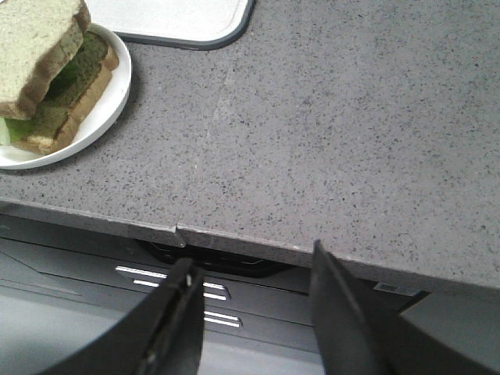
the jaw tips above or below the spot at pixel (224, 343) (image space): Above.
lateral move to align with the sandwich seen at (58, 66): Left by 16 cm.
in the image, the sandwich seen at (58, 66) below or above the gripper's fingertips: Above.
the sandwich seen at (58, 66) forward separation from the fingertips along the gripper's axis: 23 cm.
